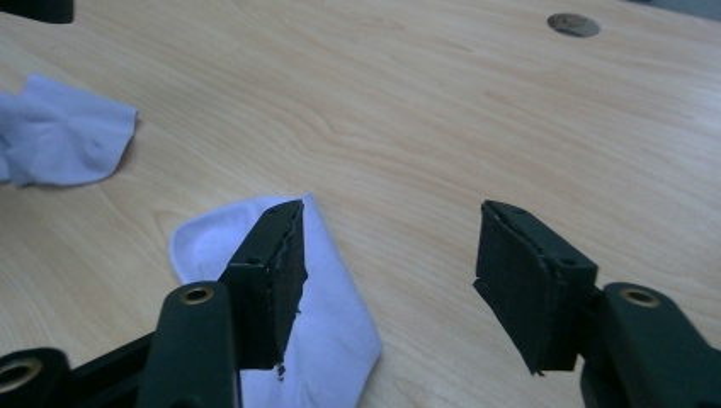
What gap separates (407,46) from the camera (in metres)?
0.33

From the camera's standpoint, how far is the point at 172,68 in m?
0.31

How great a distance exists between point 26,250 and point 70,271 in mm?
33

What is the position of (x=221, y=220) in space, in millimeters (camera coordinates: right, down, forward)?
(-78, 9, 209)

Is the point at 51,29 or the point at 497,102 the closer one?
the point at 497,102

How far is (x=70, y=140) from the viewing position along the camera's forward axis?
25.3 cm

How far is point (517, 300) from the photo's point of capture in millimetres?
81

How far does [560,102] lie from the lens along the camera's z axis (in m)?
0.28

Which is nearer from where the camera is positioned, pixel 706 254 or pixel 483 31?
pixel 706 254

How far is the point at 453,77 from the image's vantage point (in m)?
0.30

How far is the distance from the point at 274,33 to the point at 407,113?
0.17 meters

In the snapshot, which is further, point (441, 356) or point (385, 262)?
point (385, 262)

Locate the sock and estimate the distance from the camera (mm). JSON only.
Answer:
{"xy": [332, 332], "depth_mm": 172}

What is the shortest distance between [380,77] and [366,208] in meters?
0.14

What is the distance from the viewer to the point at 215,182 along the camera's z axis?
0.23 metres

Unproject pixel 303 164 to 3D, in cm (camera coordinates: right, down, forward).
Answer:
(-3.7, -2.6, 24.4)

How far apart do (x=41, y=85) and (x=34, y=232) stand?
0.455 ft

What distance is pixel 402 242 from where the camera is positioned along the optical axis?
8.10 inches
